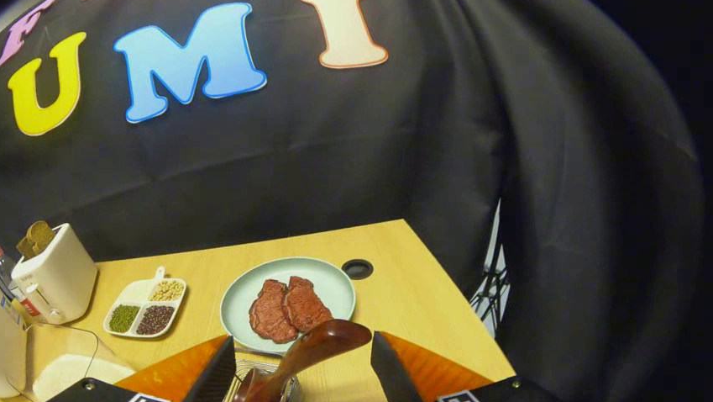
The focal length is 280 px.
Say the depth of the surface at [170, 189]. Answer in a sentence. Its depth is about 0.531 m.
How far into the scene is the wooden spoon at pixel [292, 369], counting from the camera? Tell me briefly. Close to 0.138 m.
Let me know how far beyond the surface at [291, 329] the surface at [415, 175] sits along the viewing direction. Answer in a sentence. Depth difference is 0.367 m.
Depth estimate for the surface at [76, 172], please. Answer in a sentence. The depth is 0.405 m.
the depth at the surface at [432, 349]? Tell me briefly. About 0.282 m.
